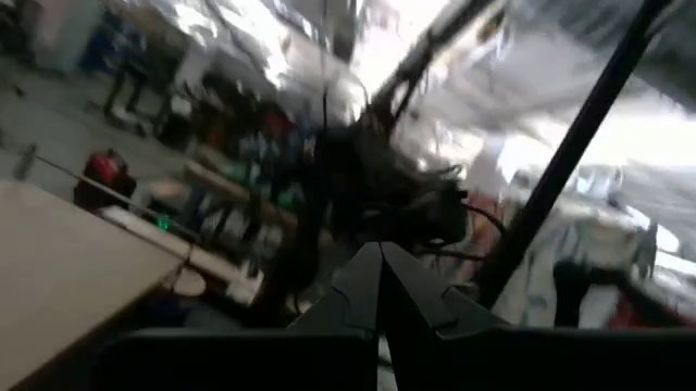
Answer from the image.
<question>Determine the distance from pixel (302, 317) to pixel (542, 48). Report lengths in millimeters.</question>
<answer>That's roughly 3384 mm.</answer>
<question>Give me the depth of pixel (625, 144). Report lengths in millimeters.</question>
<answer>The depth is 2884 mm.</answer>
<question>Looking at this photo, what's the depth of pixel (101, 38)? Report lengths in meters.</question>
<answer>The camera is 4.178 m from pixel (101, 38).</answer>
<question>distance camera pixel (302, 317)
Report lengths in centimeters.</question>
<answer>I'd estimate 6.3 cm.</answer>
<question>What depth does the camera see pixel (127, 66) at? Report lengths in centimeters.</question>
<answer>I'd estimate 421.5 cm.</answer>
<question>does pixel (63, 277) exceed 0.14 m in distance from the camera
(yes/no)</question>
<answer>yes</answer>
